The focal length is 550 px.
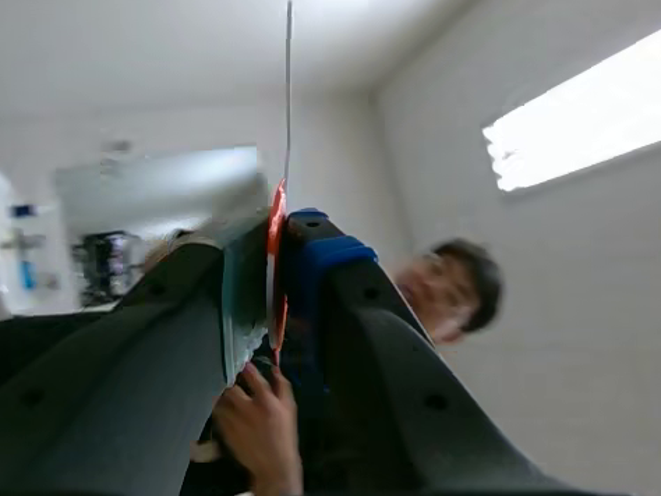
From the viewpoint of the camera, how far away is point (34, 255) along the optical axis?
7.250ft

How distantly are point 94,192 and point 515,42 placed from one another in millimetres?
1881

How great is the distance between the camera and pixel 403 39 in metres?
2.13

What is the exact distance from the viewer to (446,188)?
2.28 meters

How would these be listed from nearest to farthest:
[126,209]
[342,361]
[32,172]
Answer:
[342,361]
[32,172]
[126,209]

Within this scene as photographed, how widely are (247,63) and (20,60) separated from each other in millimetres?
783

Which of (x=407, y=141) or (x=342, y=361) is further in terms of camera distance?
(x=407, y=141)

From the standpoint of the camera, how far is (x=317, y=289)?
0.10 m

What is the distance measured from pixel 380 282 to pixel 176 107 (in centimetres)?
247.1

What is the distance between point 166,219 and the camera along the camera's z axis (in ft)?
9.57

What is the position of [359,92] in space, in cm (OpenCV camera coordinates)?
(13.9, -76.1, 262.9)

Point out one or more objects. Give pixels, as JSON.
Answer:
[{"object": "thin strip", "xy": [289, 92]}]

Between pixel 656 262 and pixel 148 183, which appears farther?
pixel 148 183

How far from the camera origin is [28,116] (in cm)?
217.7

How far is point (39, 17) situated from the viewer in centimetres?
153.6

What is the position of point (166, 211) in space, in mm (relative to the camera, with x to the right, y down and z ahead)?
(-854, -194, 2841)

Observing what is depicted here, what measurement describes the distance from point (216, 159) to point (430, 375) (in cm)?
251.7

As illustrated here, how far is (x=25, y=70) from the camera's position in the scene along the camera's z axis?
1804 mm
